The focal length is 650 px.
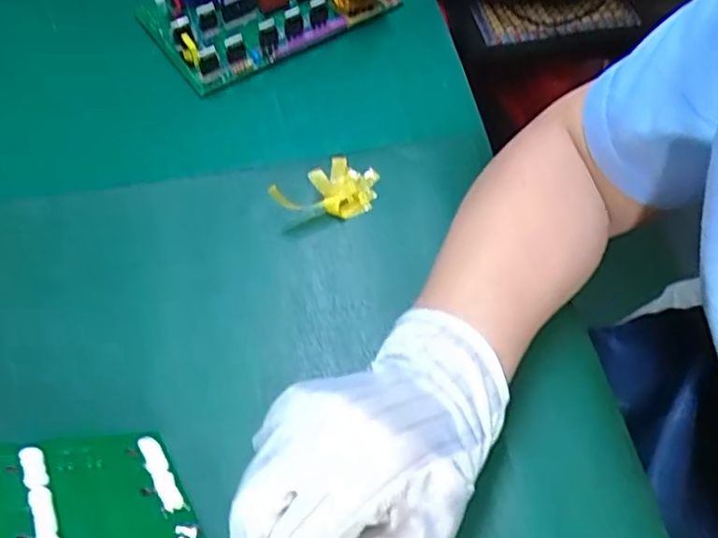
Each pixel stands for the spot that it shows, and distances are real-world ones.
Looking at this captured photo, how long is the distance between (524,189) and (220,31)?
0.309 m

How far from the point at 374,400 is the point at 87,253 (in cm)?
25.8

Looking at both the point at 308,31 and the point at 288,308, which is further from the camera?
the point at 308,31

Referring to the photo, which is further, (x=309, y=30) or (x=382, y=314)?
(x=309, y=30)

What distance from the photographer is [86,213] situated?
0.427 m

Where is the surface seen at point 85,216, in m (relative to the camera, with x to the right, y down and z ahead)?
(-0.180, -0.035, 0.426)

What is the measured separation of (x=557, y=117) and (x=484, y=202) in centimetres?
7.5

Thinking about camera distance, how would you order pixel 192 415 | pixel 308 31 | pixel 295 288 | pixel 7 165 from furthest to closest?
pixel 7 165 > pixel 308 31 > pixel 295 288 > pixel 192 415

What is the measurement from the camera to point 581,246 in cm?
36.0

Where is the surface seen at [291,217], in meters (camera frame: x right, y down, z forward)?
(-0.045, -0.034, 0.426)

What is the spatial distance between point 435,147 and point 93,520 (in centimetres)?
32.6

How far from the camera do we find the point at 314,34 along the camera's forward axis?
1.748 ft

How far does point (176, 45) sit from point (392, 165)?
0.205m

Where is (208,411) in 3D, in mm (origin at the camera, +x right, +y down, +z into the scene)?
(-84, 80, 362)

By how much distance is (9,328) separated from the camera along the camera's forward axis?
392mm

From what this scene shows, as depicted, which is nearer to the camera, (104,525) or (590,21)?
(104,525)

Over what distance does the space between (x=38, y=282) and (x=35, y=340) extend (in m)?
0.041

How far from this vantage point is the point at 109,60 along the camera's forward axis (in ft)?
1.766

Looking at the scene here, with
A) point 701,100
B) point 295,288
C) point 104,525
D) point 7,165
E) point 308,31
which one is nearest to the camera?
point 104,525

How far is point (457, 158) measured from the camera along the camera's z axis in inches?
18.22

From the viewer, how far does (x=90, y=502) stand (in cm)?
27.0

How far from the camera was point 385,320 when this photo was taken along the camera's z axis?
0.384 meters

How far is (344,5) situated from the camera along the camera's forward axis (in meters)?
0.536
